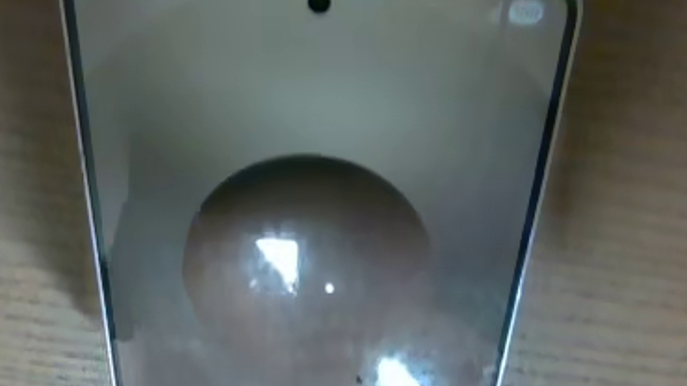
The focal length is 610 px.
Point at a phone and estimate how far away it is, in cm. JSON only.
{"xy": [318, 99], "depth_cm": 9.6}
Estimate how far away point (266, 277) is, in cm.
11.0
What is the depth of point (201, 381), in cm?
12.1
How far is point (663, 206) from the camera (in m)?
0.115
